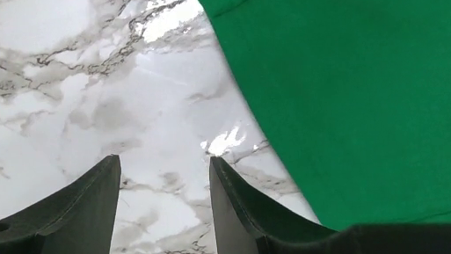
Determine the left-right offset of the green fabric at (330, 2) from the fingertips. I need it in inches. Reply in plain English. From here, 3.4 in to the right.
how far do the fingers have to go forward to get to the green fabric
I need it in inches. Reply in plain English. 3.3 in or so.
